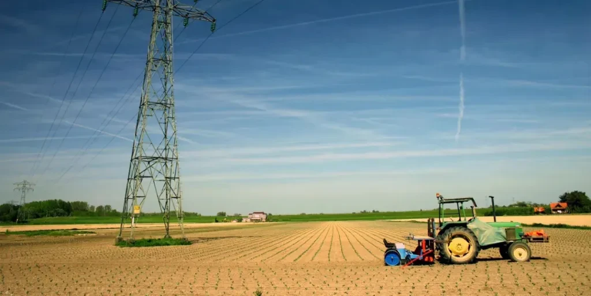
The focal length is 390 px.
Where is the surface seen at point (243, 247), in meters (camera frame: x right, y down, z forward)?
(-4.16, 7.87, 30.84)

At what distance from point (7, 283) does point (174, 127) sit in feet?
62.4

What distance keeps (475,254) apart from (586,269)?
146 inches

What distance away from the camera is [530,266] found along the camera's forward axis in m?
15.0

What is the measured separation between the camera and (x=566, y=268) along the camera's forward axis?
14.5 m

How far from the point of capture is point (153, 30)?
32312 mm

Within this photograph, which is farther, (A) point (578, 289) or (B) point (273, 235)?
(B) point (273, 235)

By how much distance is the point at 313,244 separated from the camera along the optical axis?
31.9 m

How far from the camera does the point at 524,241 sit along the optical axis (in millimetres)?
16172

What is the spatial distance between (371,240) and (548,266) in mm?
19684

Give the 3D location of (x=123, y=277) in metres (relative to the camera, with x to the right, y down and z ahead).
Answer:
(-6.78, 5.12, 15.31)

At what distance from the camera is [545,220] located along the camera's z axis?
6550 cm

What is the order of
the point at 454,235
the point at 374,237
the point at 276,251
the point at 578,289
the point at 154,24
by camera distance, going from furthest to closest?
the point at 374,237 → the point at 154,24 → the point at 276,251 → the point at 454,235 → the point at 578,289

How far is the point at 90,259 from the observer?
2269 centimetres

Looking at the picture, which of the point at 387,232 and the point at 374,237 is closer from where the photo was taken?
the point at 374,237

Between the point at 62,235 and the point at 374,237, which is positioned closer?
the point at 374,237

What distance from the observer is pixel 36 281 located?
581 inches

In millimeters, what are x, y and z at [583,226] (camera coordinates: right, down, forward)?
(33604, 9134, 45281)

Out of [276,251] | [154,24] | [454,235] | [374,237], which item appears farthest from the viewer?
[374,237]

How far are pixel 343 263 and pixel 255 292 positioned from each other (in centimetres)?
747

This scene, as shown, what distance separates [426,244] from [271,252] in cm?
1243

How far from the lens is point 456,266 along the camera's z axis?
15.4m

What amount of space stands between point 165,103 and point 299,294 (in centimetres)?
2483
